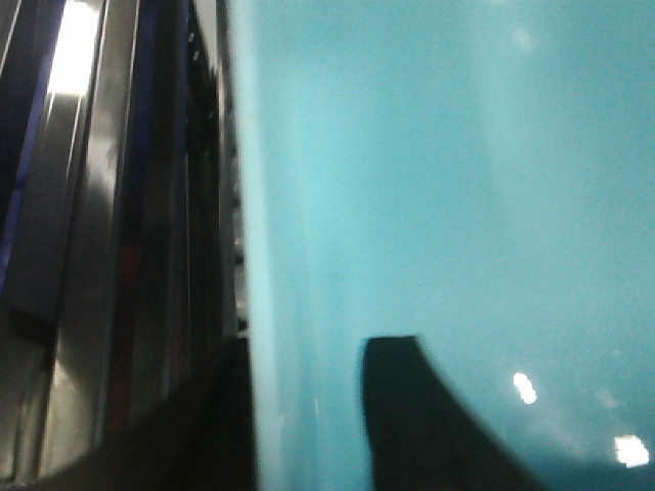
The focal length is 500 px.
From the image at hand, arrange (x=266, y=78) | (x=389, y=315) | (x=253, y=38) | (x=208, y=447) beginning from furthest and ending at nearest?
(x=266, y=78), (x=389, y=315), (x=253, y=38), (x=208, y=447)

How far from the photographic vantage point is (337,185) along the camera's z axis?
0.234 metres

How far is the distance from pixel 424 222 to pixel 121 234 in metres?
0.158

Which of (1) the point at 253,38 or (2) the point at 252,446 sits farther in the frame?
(1) the point at 253,38

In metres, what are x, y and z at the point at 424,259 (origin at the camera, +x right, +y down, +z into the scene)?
(0.046, 0.016, 0.217)

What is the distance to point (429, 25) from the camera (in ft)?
0.721

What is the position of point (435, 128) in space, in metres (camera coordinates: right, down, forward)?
(0.050, -0.040, 0.215)

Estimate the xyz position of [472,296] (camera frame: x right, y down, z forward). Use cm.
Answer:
(6.5, 3.0, 21.1)

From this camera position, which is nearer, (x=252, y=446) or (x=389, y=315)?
(x=252, y=446)

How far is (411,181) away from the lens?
0.725ft

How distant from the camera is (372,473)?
0.067 meters

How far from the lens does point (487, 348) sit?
0.677ft

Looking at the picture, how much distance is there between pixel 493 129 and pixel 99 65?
0.823ft

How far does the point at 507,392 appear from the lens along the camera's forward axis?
0.201 m

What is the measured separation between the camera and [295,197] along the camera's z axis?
0.764 feet

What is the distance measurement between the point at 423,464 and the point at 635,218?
0.169 m

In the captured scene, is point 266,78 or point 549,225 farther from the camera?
point 266,78

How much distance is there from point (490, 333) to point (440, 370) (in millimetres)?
25

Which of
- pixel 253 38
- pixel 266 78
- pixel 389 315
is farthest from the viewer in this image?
pixel 266 78

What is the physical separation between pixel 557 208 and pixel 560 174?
0.013 metres

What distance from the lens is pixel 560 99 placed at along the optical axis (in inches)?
7.85

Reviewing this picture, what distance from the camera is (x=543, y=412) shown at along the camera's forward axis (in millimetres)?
198

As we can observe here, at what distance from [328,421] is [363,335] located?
0.129ft
